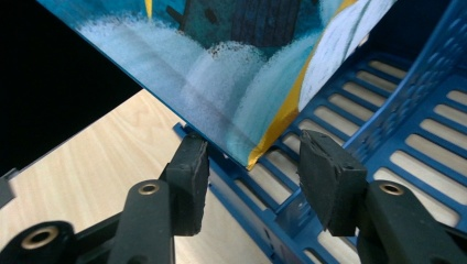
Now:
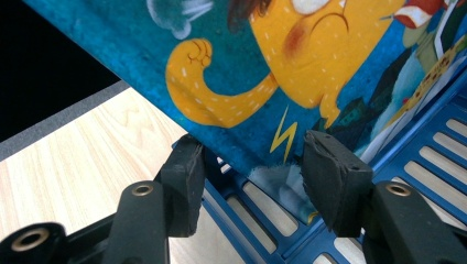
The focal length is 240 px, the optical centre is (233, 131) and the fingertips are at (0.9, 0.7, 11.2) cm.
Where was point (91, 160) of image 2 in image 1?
[108, 158]
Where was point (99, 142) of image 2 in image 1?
[114, 142]
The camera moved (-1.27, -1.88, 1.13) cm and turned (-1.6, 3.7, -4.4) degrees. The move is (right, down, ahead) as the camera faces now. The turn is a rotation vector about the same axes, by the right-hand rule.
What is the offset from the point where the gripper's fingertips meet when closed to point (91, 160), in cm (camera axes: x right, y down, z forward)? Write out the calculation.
Same point in image 1: (108, 158)
Lens distortion: small
With the camera's turn undone = (108, 158) rotated by (1.6, -3.7, 4.4) degrees = (86, 142)
Disparity in y = 142 - 160 = -18 px
Pixels from centre = 142 - 131 = 11 px
Depth = (focal length · move down - pixels from centre · move ahead) / disparity = (240 · (-1.88) - 11 · 1.13) / (-18) = (-451.2 - 12.43) / (-18) = -463.63 / (-18) = 25.8 cm
Right of the camera = (x - centre x) · depth / focal length = (91 - 233) · 25.8 / 240 = -15.3 cm
Down from the camera = (y - centre y) · depth / focal length = (160 - 131) · 25.8 / 240 = 3.1 cm
Offset = (right, down, depth) - fingertips = (-15.3, 3.1, 25.8) - (0.9, 0.7, 11.2) = (-16.2, 2.4, 14.6) cm
If I closed now, would that point be between the fingertips? no
